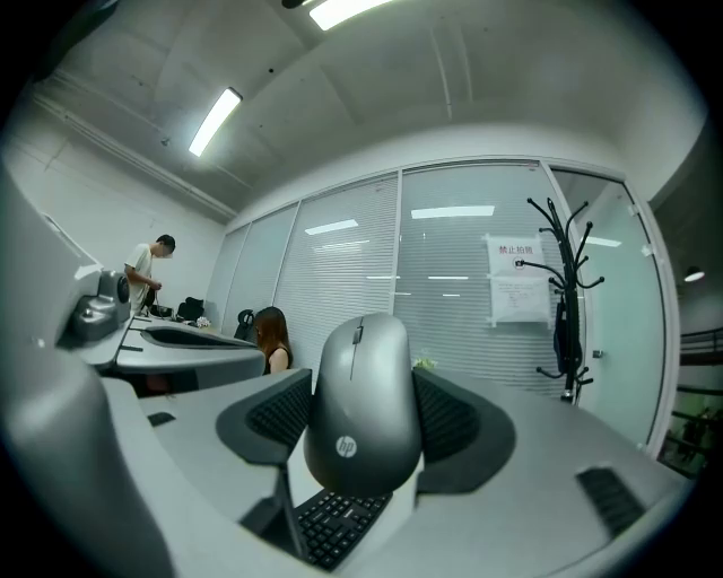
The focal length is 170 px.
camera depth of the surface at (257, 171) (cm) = 236.8
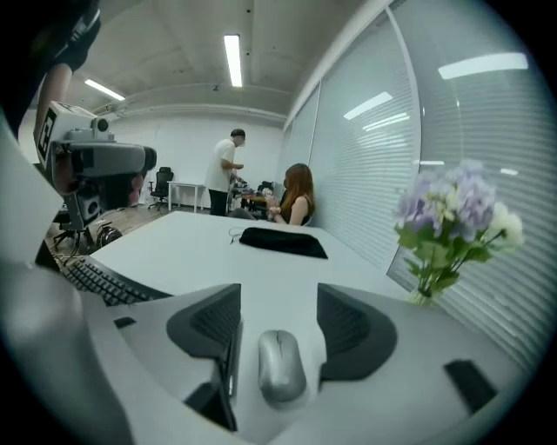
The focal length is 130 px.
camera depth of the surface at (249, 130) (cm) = 296.5
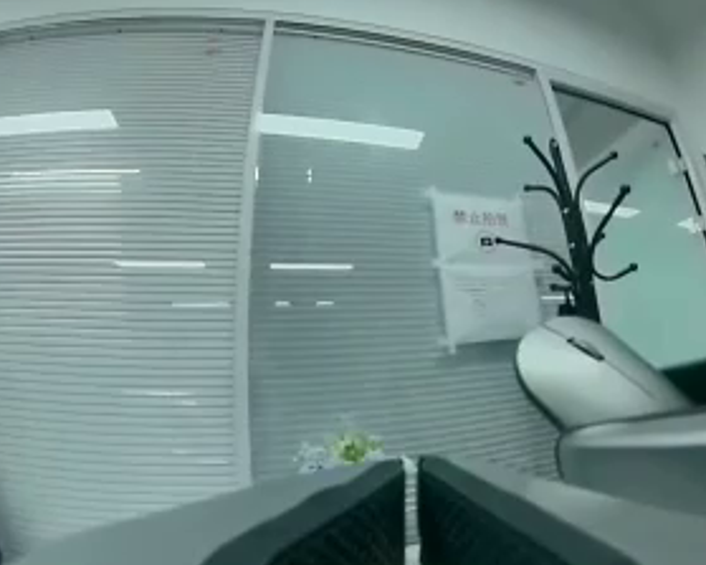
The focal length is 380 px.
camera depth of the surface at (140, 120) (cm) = 100.3
